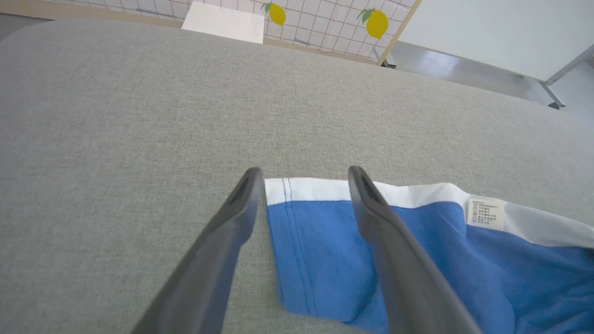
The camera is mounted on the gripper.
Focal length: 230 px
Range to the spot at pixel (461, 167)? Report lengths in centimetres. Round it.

roughly 25cm

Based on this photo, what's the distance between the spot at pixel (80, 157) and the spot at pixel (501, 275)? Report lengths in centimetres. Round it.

roughly 33cm

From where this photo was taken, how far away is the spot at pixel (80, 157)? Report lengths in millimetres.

roughly 171mm

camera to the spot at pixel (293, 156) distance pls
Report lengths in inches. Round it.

roughly 8in

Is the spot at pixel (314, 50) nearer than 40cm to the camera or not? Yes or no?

no

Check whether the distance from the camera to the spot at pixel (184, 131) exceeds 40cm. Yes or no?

no

